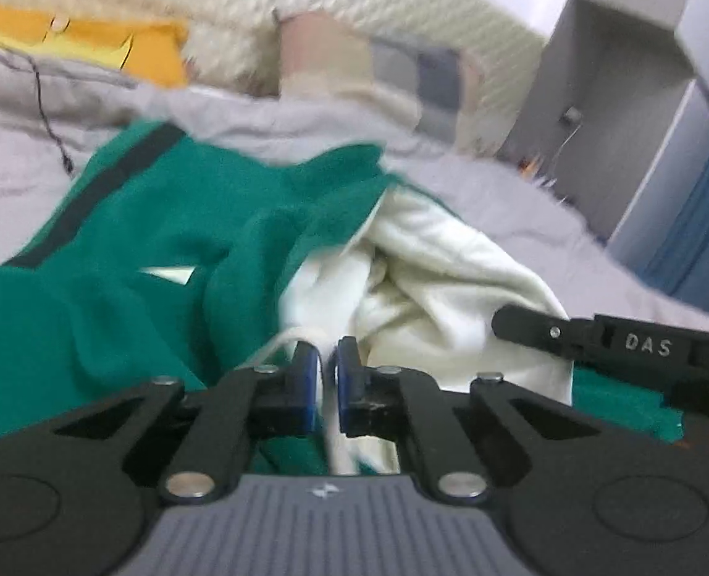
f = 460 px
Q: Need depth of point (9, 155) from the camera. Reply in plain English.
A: The distance from the camera to point (9, 155) is 417 mm.
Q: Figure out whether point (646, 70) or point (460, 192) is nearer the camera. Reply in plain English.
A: In the comparison between point (460, 192) and point (646, 70), the closer to the camera is point (460, 192).
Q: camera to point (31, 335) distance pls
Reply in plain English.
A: The camera is separated from point (31, 335) by 199 mm.
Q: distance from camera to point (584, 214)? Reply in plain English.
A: The z-distance from the camera to point (584, 214) is 1883 mm.
